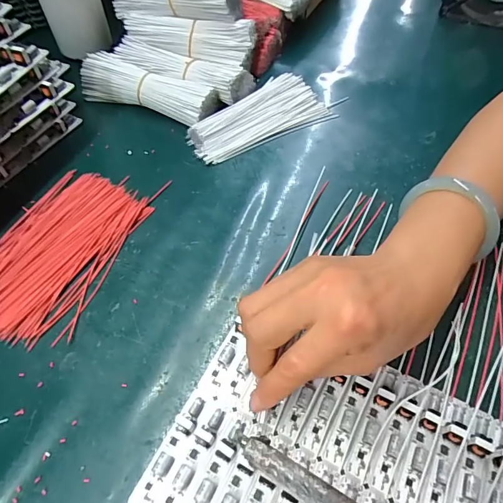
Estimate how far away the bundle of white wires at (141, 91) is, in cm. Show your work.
Edge pixels: (79, 72), (218, 106)
True size ≈ 15.2 cm
Size in the image = √((218 - 79)² + (106 - 72)²) = 143 px
Focal length ≈ 380 px
Distance from the camera = focal length × true size / size in the image = 380 × 15.2 / 143 = 40.4 cm
